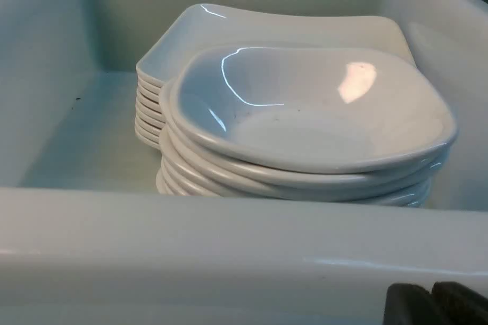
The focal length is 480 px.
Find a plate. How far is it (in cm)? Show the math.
Pixel: (212, 25)
Endpoints: (152, 48), (398, 26)
Apparent span = √((398 − 152)² + (48 − 26)²) = 247 px
Real span ≈ 24.0 cm
Depth = focal length × real span ÷ apparent span = 480 × 24.0 ÷ 247 = 46.6 cm
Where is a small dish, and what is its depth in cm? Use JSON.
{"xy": [307, 110], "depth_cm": 25.7}
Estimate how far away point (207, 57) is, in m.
0.247
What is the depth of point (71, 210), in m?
0.142
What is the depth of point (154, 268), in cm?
13.1
